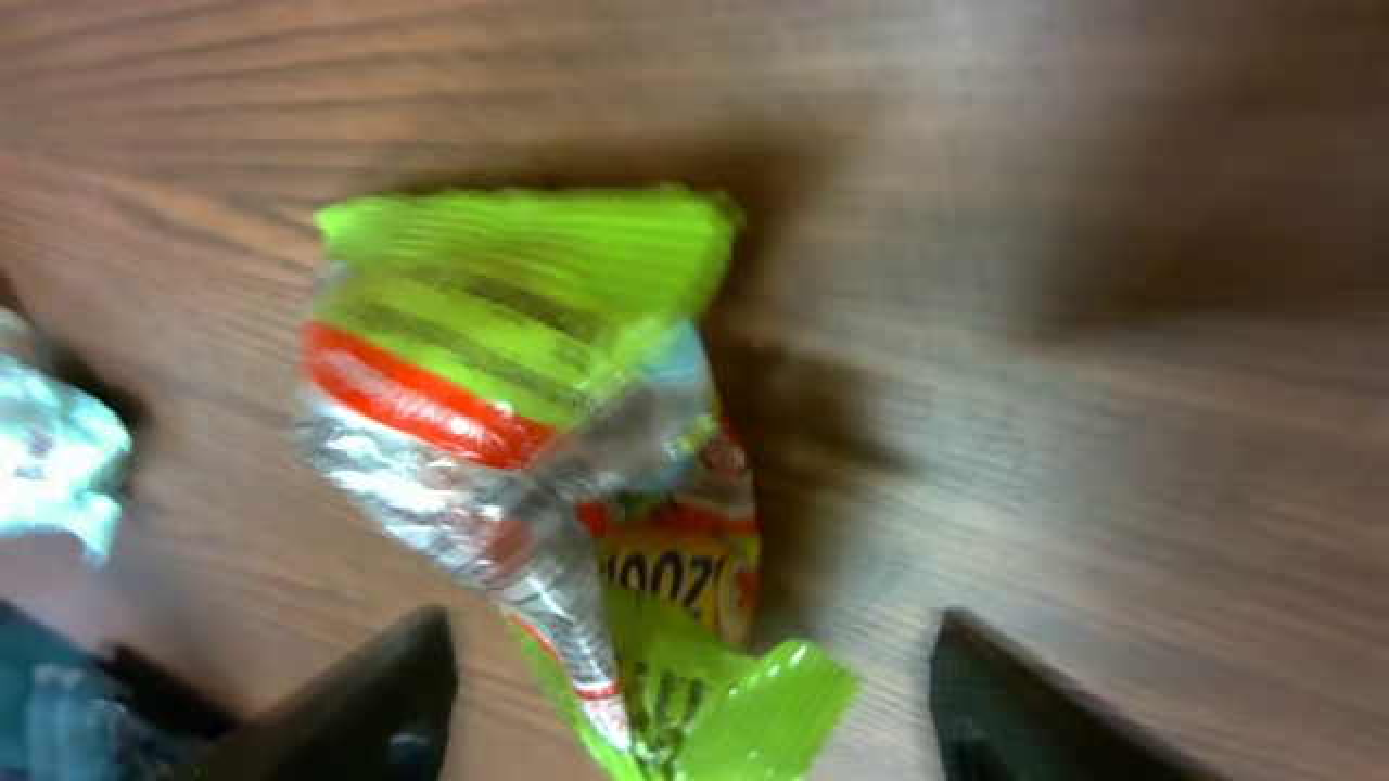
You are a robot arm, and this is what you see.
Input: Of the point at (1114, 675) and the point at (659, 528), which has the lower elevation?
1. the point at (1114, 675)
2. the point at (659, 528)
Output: 1. the point at (1114, 675)
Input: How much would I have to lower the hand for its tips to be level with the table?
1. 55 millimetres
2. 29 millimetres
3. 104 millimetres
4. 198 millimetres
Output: 1. 55 millimetres
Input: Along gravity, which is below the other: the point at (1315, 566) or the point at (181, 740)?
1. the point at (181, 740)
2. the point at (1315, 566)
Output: 2. the point at (1315, 566)
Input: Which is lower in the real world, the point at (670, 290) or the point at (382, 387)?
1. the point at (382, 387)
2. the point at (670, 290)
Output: 2. the point at (670, 290)
